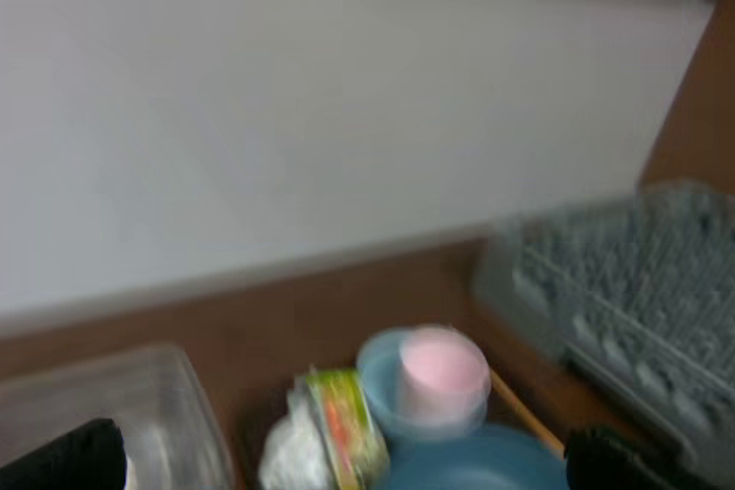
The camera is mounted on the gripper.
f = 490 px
Looking down the gripper's axis, the fingertips are behind the pale pink cup by 28 centimeters.
To line up with the pale pink cup, the gripper must shift right.
